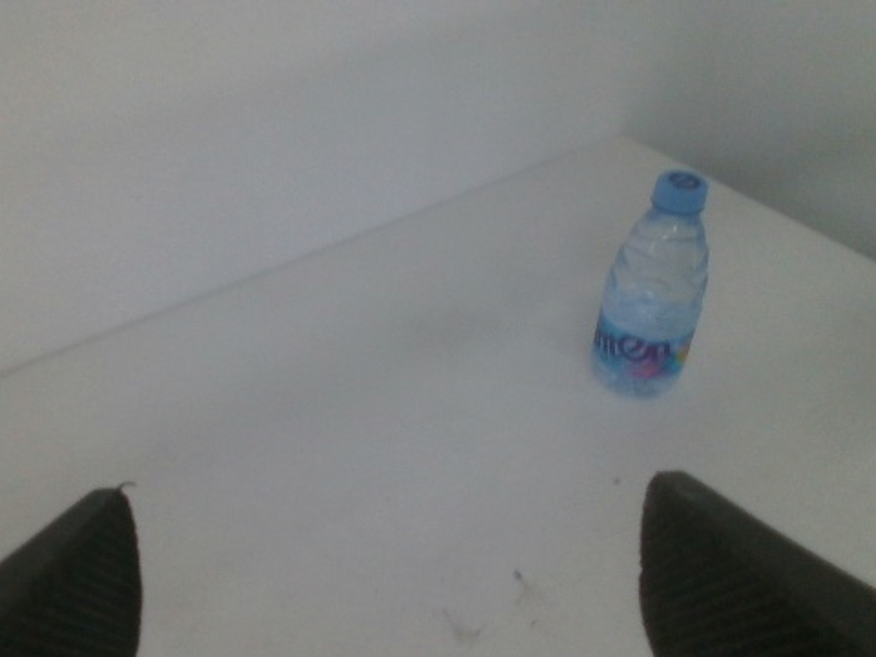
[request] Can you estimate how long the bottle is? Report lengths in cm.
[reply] 16.0 cm
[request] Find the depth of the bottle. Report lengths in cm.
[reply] 52.9 cm
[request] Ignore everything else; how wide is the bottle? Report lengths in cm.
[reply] 5.9 cm
